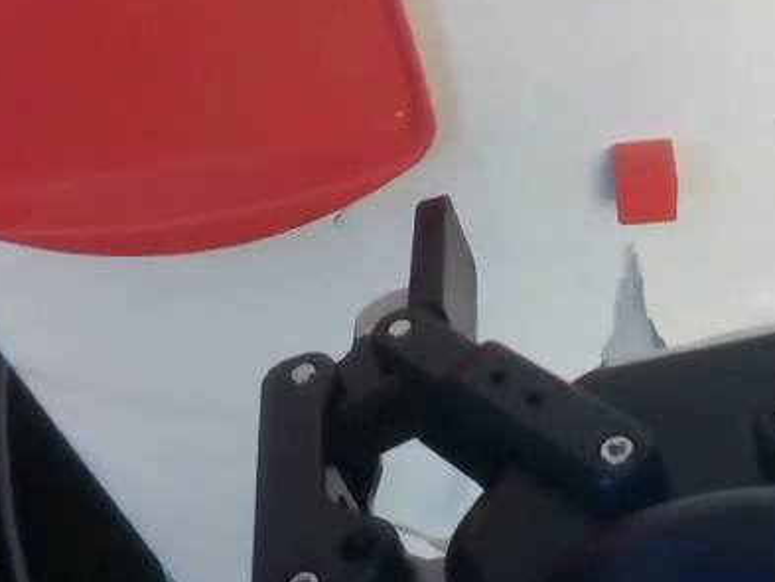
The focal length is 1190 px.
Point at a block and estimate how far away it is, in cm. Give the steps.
Location: (643, 166)
Endpoints: (643, 142), (649, 222)
Size in pixels = sqrt((649 - 643)^2 + (222 - 142)^2) = 80 px
Real size ≈ 4.0 cm
Distance from the camera = focal length * real size / size in pixels = 1190 * 4.0 / 80 = 59.5 cm
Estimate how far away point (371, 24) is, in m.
0.538
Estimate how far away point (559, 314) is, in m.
0.680
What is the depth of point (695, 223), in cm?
62.8
